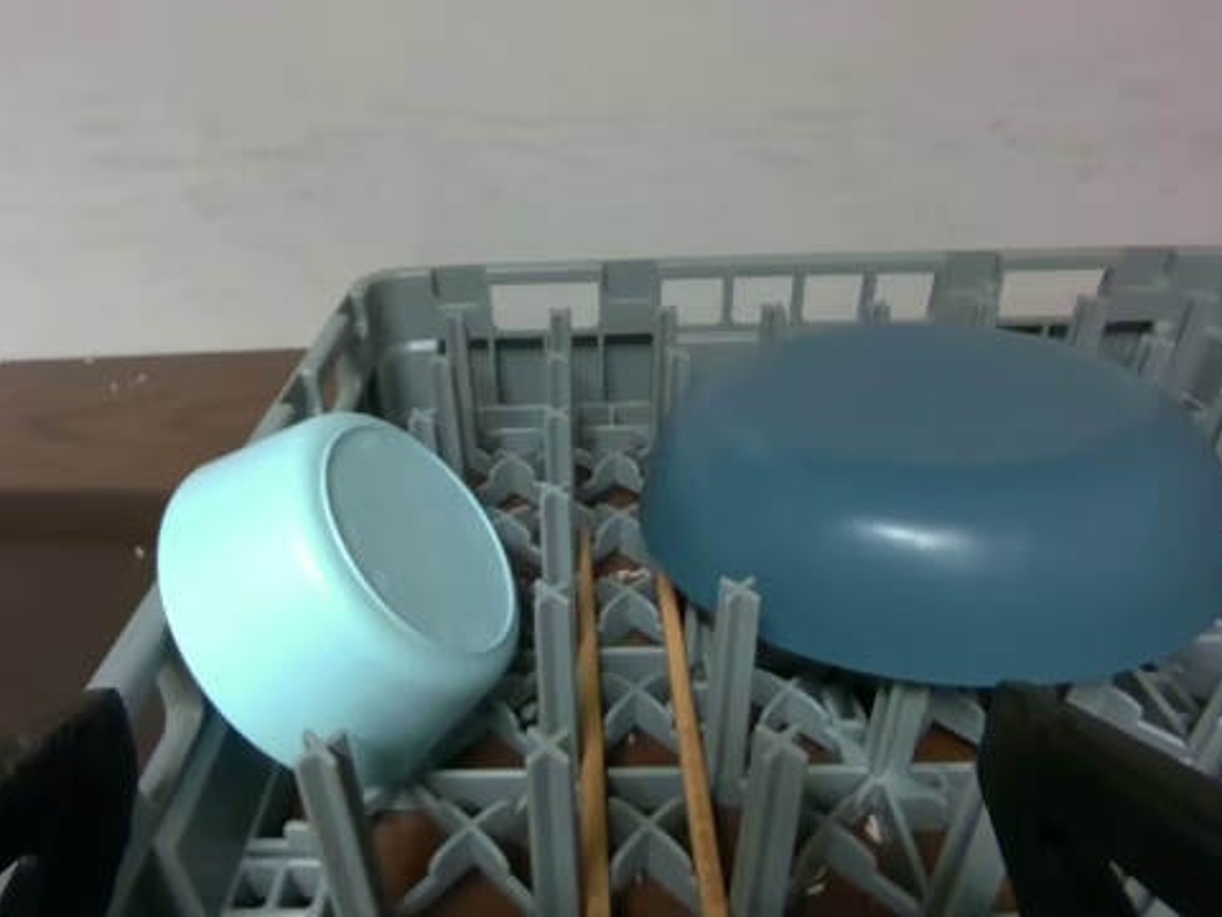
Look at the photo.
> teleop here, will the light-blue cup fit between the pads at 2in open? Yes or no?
no
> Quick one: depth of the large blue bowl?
approximately 9.3in
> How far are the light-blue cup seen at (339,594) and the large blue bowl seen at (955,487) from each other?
approximately 6.9in
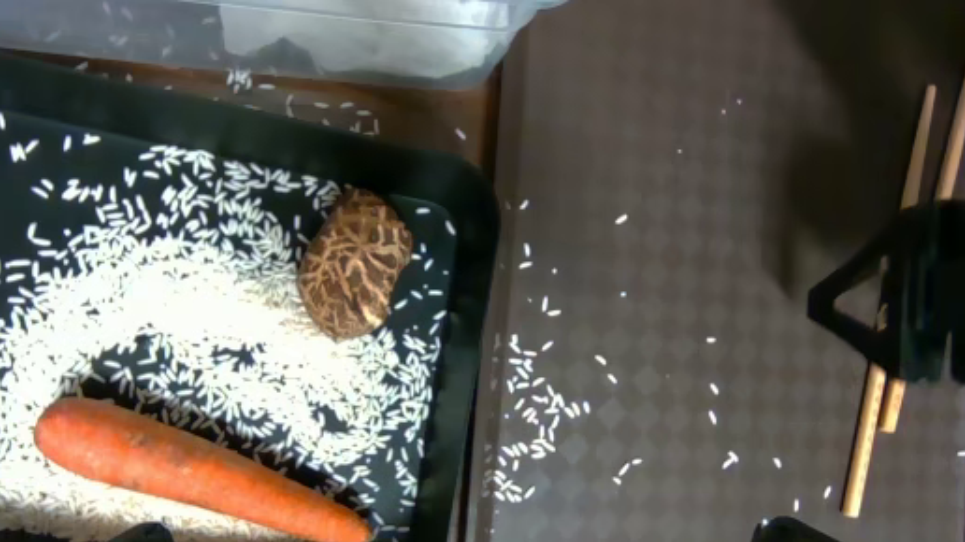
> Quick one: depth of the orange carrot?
approximately 9.0in
